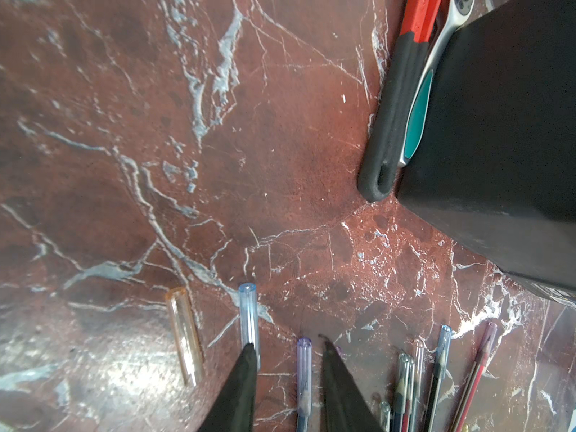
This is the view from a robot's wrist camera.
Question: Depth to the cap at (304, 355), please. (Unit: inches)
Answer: 6.4in

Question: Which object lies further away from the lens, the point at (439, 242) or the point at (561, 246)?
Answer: the point at (439, 242)

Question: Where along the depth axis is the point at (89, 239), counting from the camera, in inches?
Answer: 4.1in

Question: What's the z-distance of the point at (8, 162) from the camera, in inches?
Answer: 3.6in

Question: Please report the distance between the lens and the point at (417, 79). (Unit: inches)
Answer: 6.6in

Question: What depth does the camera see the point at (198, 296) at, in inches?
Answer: 5.1in

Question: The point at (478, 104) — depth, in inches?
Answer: 6.1in

